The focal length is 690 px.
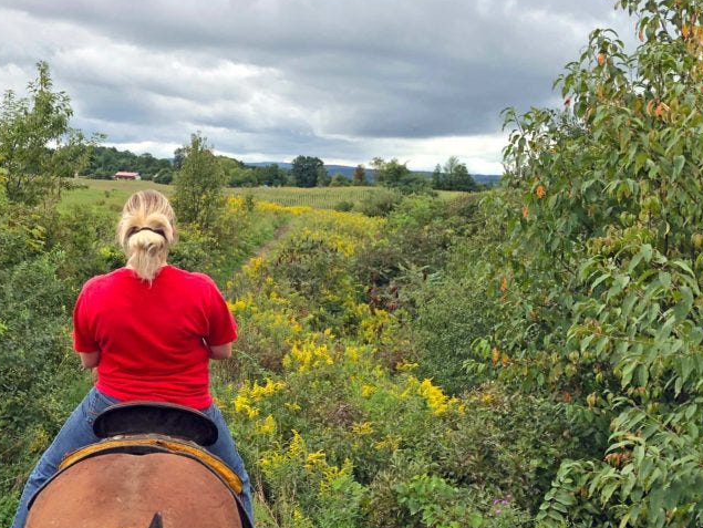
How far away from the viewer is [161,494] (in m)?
2.66

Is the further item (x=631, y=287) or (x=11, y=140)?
(x=11, y=140)

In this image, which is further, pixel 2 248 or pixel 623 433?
pixel 2 248

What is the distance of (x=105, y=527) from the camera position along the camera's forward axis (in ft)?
8.01

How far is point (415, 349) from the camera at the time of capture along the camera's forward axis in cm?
1150

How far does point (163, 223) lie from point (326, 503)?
312cm

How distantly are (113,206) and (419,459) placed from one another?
20.2m

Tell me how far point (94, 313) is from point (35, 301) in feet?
17.5

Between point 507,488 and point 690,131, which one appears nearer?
point 690,131

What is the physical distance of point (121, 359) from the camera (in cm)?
358

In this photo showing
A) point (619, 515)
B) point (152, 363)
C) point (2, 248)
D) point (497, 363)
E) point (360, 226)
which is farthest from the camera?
point (360, 226)

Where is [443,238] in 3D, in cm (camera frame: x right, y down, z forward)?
(256, -73, 2008)

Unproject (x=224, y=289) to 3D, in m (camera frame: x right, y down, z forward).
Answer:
(-3.02, 0.60, 16.15)

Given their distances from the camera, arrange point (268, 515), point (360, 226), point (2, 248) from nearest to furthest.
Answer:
point (268, 515) → point (2, 248) → point (360, 226)

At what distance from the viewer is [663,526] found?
407 centimetres

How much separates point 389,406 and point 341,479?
2.15 m

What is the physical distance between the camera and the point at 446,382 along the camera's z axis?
988cm

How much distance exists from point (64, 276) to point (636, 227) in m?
10.6

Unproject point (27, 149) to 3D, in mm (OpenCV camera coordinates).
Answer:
(-6802, -2393, 13840)

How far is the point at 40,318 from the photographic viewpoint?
8.01m

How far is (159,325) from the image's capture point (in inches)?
140

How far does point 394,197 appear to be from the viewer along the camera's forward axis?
42.1m

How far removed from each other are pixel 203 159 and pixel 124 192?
14.0m
